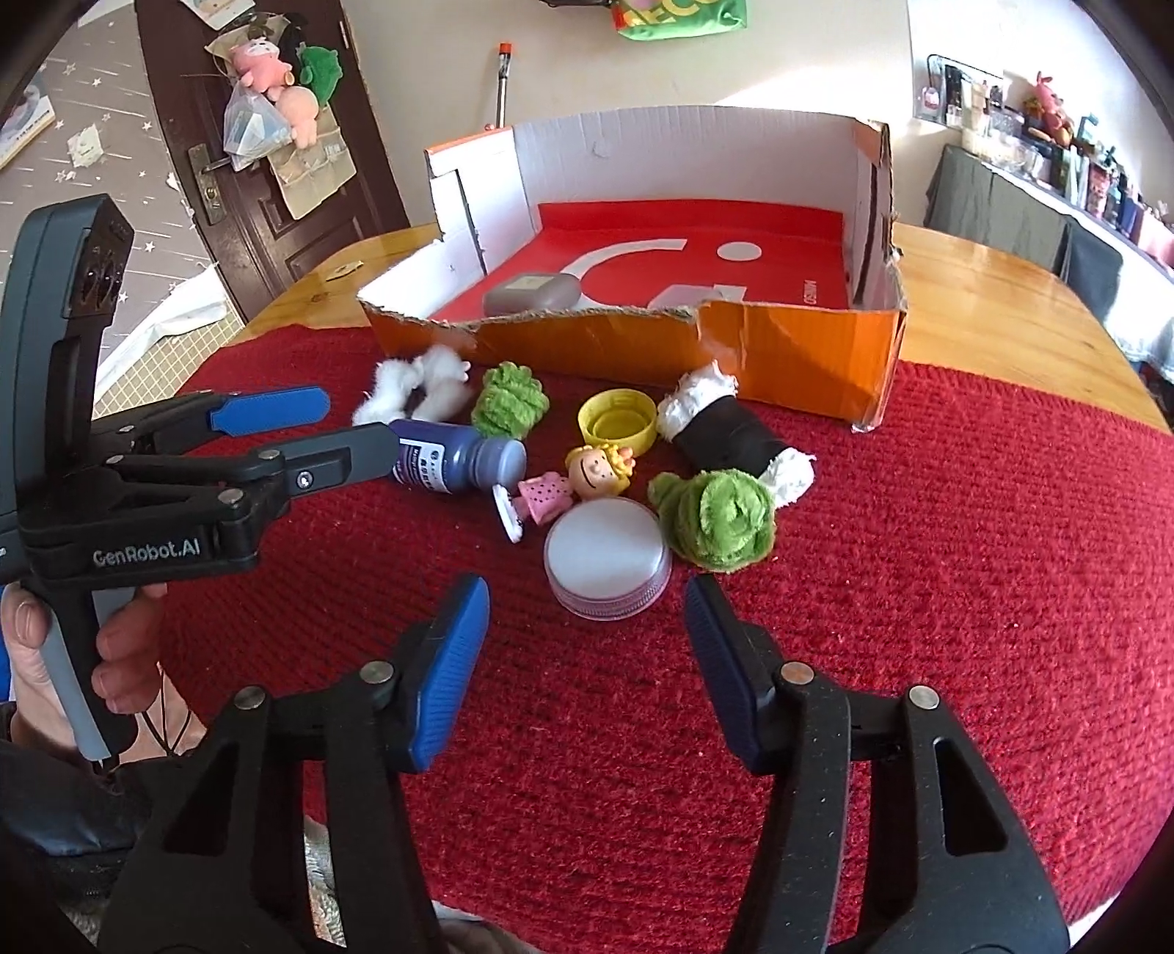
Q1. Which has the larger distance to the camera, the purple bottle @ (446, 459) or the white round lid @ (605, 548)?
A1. the purple bottle

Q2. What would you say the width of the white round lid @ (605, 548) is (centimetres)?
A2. 3.6 centimetres

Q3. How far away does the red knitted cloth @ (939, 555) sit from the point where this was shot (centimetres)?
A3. 11.6 centimetres

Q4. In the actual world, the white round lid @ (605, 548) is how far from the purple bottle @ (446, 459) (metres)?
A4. 0.068 metres

